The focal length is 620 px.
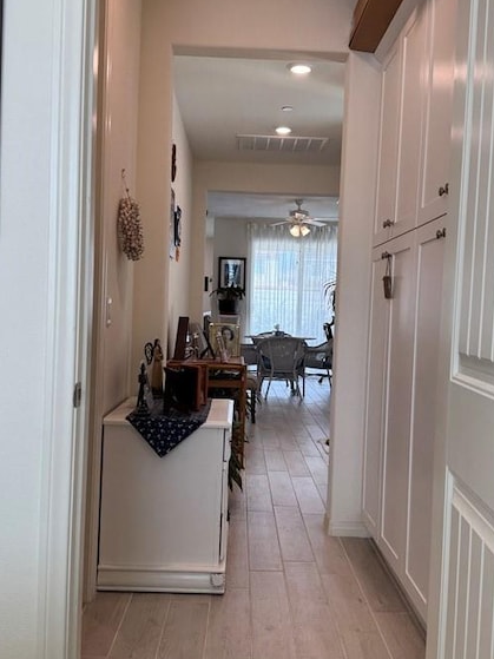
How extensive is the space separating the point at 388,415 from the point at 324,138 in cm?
360

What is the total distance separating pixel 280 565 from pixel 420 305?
132 cm

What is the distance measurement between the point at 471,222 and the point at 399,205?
4.55ft

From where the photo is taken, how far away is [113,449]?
237 centimetres

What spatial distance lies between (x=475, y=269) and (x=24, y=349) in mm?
950

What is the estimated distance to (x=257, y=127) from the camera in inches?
209

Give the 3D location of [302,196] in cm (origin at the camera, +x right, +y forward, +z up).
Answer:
(58, 649, 140)

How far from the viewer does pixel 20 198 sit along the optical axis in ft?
4.41

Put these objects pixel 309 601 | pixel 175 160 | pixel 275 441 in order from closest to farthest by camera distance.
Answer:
1. pixel 309 601
2. pixel 175 160
3. pixel 275 441

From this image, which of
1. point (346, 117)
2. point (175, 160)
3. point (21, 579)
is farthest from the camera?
point (175, 160)

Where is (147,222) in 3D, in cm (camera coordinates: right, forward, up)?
(-49, 305, 53)

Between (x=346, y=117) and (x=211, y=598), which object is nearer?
(x=211, y=598)

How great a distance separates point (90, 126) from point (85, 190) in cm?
14

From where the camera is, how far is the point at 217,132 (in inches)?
217

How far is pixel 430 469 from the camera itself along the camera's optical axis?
1.95m

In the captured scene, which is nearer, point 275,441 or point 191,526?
point 191,526

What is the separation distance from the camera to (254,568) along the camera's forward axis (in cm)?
265

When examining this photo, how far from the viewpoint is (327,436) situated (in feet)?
18.1

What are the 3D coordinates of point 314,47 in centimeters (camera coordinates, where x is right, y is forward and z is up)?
(32, 296, 134)

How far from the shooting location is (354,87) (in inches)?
118

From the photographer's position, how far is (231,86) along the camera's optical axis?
4337mm

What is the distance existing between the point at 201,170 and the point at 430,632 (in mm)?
5829

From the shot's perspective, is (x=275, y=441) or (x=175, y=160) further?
(x=275, y=441)
